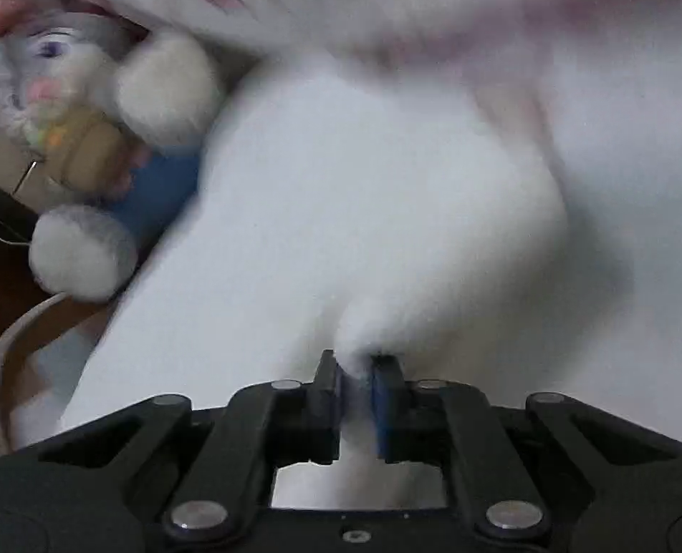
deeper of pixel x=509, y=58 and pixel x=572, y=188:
Pixel x=509, y=58.
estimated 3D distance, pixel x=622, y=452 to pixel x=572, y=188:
165 millimetres.
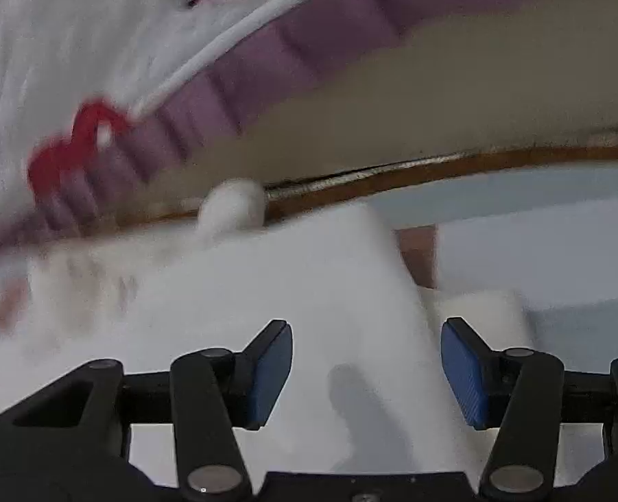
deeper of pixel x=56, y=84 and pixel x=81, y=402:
Pixel x=56, y=84.
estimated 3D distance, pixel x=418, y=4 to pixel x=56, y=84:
267 millimetres.
